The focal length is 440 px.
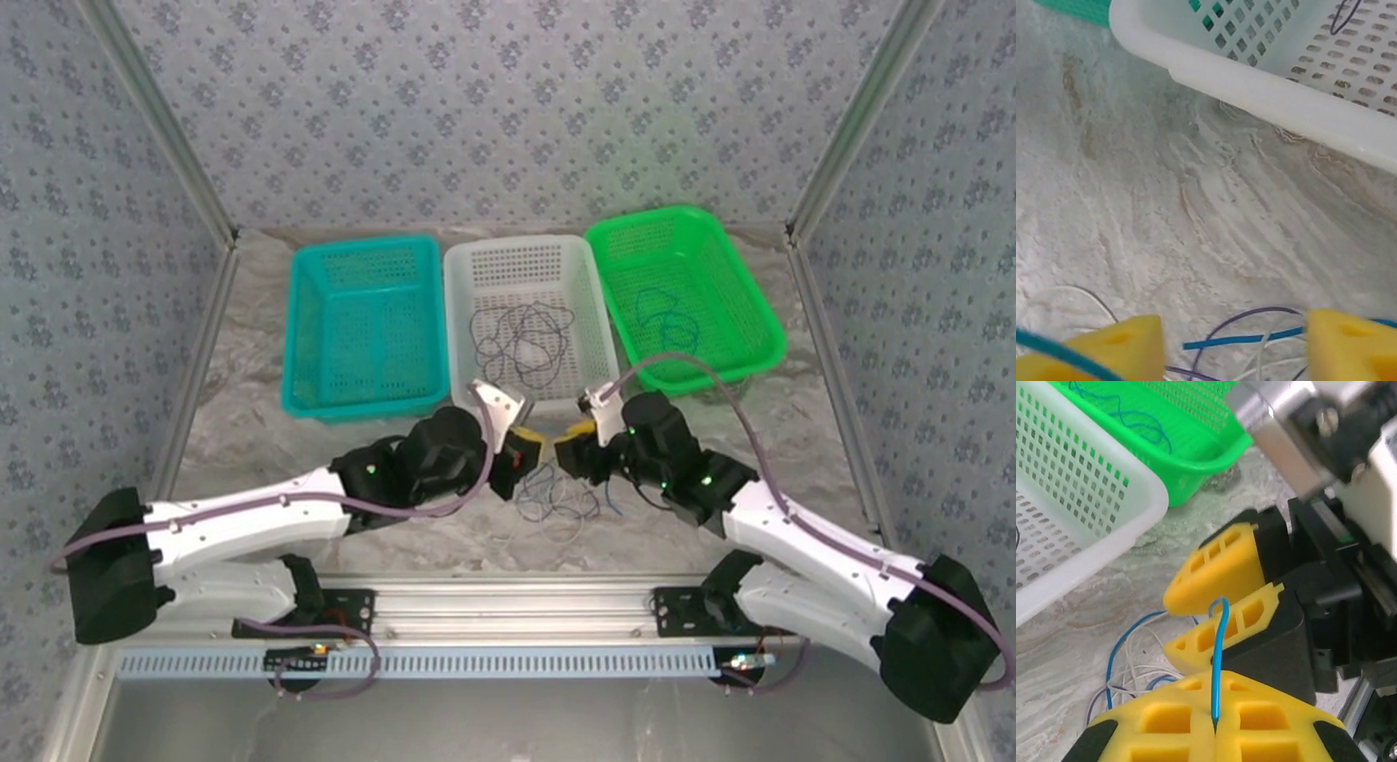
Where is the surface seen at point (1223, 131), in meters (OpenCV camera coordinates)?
(0.011, -0.038, 0.284)

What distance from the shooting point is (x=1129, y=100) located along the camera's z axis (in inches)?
12.87

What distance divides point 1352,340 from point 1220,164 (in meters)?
0.203

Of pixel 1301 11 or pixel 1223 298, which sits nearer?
pixel 1223 298

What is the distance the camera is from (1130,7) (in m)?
0.201

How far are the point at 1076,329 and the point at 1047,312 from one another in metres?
0.025

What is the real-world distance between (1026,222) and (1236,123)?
160 mm

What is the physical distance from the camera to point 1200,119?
0.295 m

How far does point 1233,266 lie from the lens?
9.58 inches

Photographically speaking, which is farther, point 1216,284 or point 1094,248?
point 1094,248

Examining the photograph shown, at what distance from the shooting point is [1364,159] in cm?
13.2

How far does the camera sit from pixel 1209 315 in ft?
0.775

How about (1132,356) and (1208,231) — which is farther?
(1208,231)

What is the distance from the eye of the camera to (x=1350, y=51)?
10.47 inches

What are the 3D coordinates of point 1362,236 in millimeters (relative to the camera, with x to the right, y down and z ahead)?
(80, 23, 224)

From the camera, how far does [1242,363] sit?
8.68 inches

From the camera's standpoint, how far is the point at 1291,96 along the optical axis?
0.147 m

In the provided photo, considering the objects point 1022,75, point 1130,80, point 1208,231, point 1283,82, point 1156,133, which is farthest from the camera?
point 1022,75

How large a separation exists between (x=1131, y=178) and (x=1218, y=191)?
64 mm

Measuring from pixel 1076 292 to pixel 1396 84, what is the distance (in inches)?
8.90

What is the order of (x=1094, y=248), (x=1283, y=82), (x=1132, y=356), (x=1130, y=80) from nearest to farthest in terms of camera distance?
(x=1132, y=356) < (x=1283, y=82) < (x=1094, y=248) < (x=1130, y=80)

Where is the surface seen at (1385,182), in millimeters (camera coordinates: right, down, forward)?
(96, -5, 231)

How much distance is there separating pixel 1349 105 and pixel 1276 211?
0.381 ft
